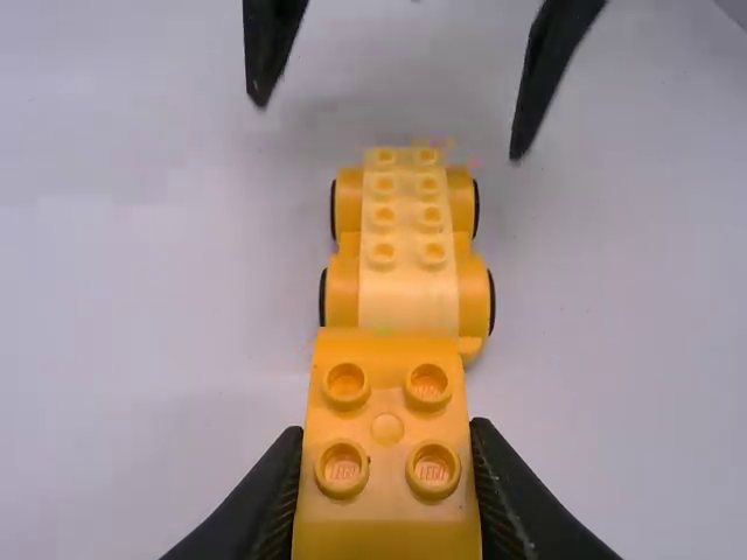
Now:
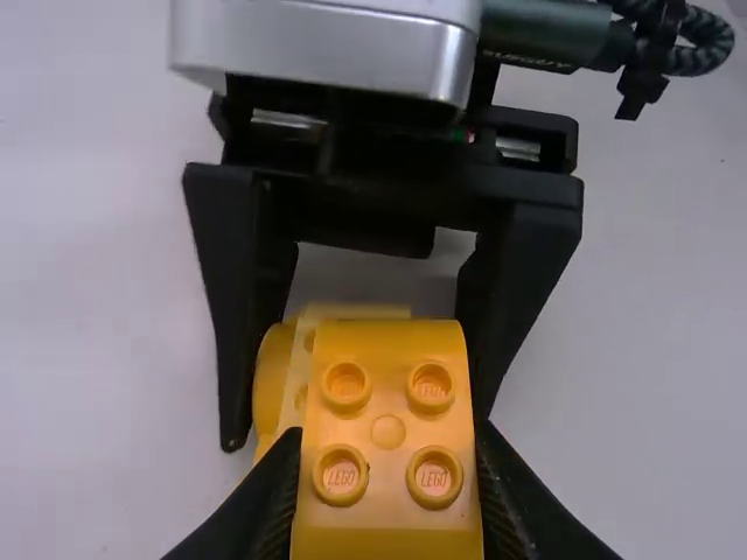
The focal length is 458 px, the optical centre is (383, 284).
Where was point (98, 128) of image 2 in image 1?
[138, 93]
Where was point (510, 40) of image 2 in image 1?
moved
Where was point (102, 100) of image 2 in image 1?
[134, 70]
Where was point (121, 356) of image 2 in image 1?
[211, 258]
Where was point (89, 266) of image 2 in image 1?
[164, 198]
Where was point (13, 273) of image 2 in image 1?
[100, 208]
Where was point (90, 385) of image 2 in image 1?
[191, 281]
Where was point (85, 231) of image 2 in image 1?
[152, 172]
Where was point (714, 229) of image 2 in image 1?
[672, 128]
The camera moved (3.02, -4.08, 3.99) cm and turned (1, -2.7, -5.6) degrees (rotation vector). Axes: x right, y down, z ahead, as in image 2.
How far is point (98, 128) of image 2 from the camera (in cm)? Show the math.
In image 1: (138, 93)
Lens distortion: small
Corrected for the turn = (138, 93) rotated by (-1, 2.7, 5.6) degrees = (185, 85)
Disparity in x = 185 - 98 = 87 px
Pixels from centre = 185 - 383 = -198 px
Depth = (focal length × move right - pixels from centre × move ahead) / disparity = (458 × 3.02 - (-198) × 3.99) / 87 = (1383.16 - (-790.02)) / 87 = 2173.18 / 87 = 25.0 cm
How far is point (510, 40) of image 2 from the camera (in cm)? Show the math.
In image 1: it moved, so can't triangulate
Estimated depth ≈ 9.3 cm
